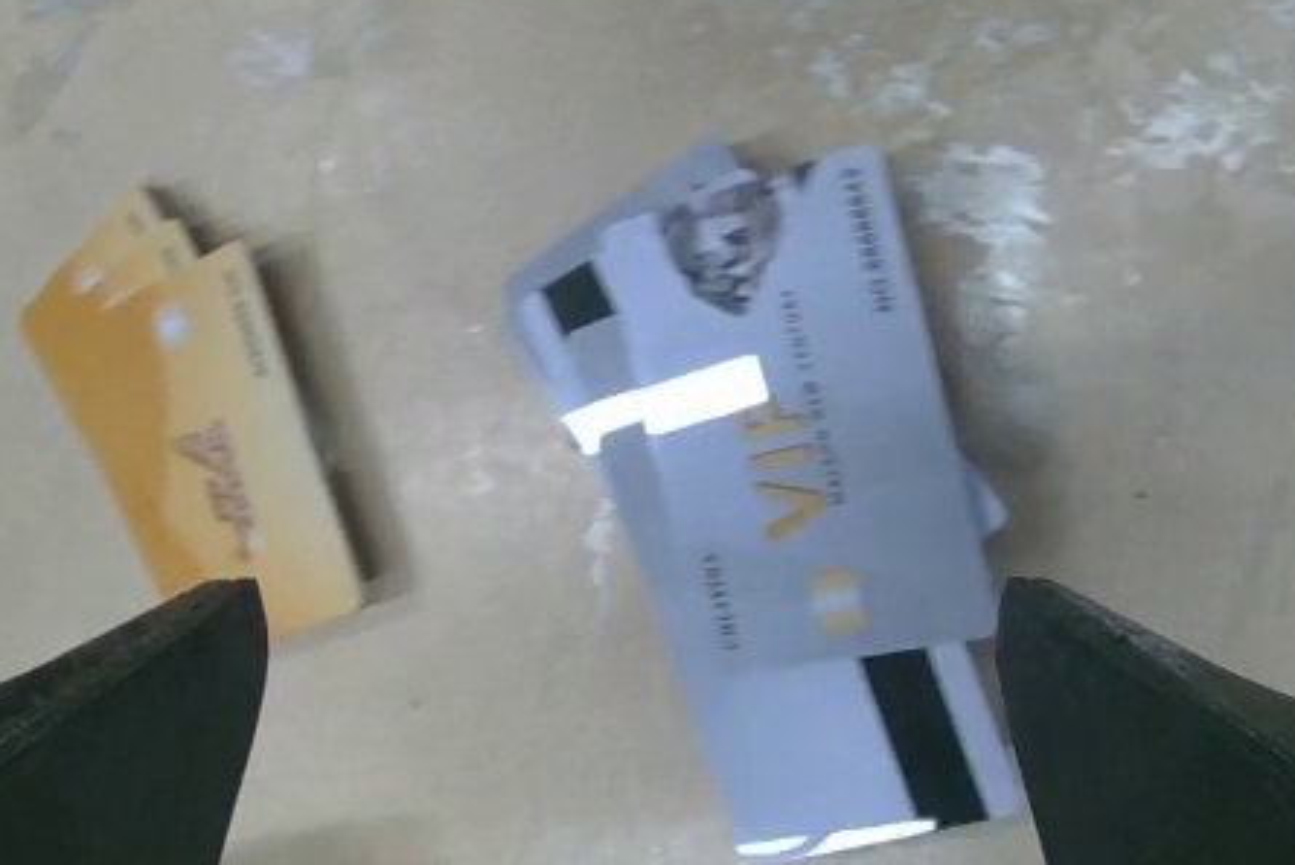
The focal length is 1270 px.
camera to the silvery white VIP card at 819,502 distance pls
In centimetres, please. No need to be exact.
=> Maybe 22 centimetres.
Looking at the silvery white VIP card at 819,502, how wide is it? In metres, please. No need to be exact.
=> I'd say 0.05 metres.
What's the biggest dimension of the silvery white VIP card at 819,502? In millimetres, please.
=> Around 87 millimetres long.
